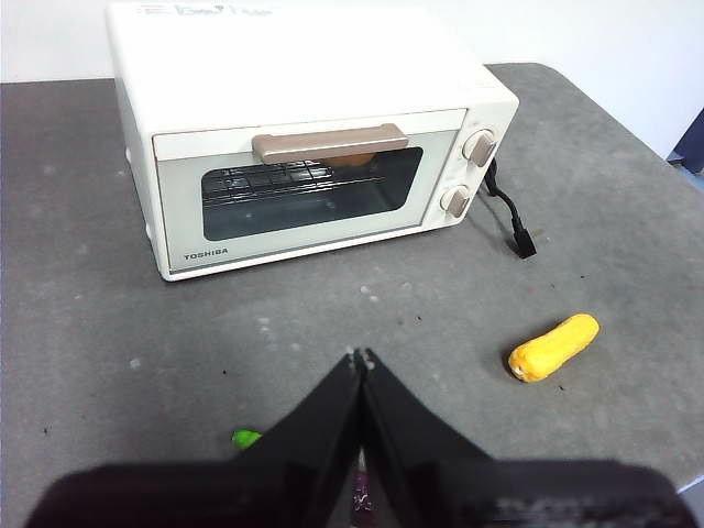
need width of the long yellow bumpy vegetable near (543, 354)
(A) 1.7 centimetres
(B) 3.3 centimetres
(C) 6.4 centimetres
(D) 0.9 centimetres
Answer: (B) 3.3 centimetres
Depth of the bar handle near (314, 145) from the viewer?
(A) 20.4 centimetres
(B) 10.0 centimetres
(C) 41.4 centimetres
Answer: (C) 41.4 centimetres
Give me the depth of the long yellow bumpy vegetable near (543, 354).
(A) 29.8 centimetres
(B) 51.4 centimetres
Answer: (B) 51.4 centimetres
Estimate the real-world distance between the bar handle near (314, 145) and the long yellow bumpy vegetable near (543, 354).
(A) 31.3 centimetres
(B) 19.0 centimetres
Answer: (A) 31.3 centimetres
